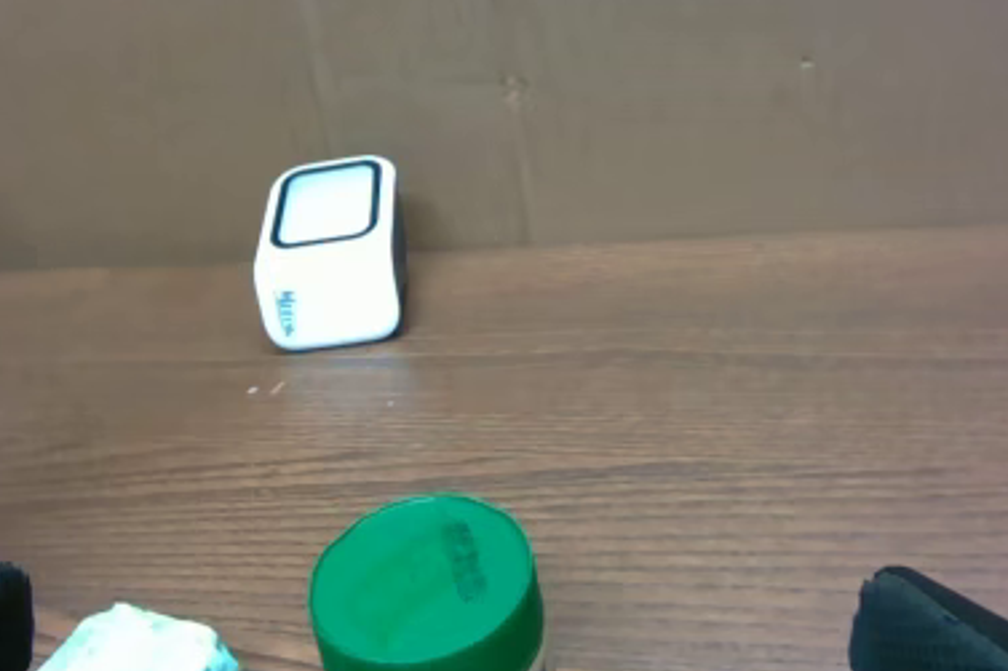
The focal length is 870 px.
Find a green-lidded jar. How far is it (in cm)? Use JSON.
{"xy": [426, 586], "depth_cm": 24.1}
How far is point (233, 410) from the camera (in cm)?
51.0
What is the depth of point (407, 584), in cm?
24.3
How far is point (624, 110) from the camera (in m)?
0.59
